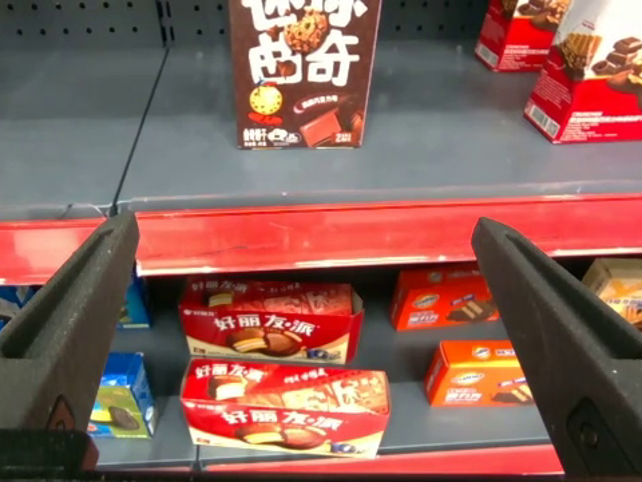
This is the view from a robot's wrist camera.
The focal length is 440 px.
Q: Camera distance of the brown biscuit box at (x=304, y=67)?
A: Approximately 28.5 cm.
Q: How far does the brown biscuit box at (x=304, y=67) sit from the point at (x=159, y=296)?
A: Straight line: 55.0 cm.
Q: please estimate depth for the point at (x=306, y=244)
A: 28.5 cm, roughly.
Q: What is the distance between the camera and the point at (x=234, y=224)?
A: The point at (x=234, y=224) sits about 27.3 cm away.
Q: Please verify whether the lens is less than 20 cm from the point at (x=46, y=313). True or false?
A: True
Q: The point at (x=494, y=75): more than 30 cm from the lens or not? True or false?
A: True
